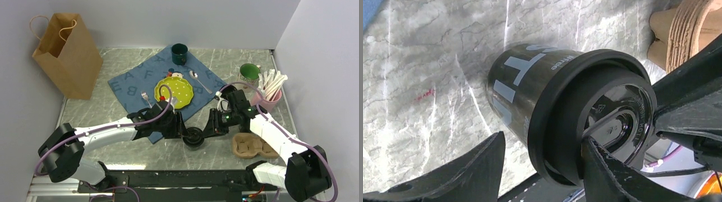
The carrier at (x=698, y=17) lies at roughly 261 millimeters from the camera.
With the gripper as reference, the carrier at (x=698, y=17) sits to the right.
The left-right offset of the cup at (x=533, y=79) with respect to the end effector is 6 millimeters to the left.
